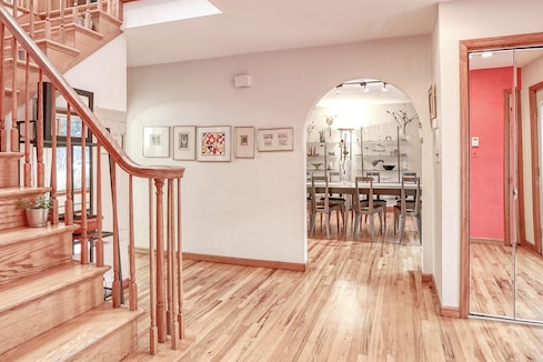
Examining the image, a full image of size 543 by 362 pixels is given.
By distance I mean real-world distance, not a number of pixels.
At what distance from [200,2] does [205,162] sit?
1.95 metres

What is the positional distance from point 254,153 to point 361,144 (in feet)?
16.8

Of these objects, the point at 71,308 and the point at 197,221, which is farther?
the point at 197,221

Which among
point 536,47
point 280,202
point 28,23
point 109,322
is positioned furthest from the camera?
point 280,202

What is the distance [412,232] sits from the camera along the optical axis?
5.81 metres

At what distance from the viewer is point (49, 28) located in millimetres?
2558

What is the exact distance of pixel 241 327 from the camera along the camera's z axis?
2.69 meters

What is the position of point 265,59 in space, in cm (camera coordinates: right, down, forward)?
(-6, -140, 398)

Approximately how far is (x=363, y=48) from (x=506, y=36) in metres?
1.40

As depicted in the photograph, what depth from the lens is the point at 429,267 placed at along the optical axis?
3.48 m

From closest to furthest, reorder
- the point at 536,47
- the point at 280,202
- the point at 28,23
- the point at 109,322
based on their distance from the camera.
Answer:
the point at 109,322
the point at 536,47
the point at 28,23
the point at 280,202

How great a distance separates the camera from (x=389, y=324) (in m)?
2.66

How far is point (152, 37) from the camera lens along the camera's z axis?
3.46 meters

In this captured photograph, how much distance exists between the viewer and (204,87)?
14.2 feet

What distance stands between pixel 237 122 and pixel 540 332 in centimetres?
335

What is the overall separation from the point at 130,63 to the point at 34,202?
3032 mm

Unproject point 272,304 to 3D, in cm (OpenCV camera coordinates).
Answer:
(1, 104, 308)

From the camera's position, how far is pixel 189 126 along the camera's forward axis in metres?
4.43

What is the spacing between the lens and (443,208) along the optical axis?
2662mm

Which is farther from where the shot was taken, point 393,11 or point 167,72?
point 167,72

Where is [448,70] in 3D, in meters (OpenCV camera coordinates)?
(1.34, -0.84, 2.58)

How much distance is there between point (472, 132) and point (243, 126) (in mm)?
2418

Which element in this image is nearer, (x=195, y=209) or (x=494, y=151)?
(x=494, y=151)
